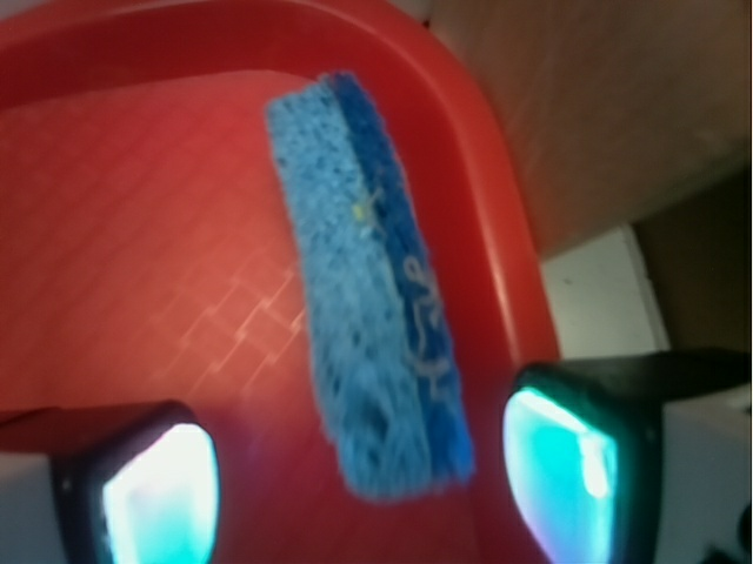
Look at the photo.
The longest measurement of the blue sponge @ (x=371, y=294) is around 6.7 centimetres.
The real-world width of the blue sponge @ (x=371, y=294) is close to 1.9 centimetres.
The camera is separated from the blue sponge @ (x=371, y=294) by 5.8 centimetres.
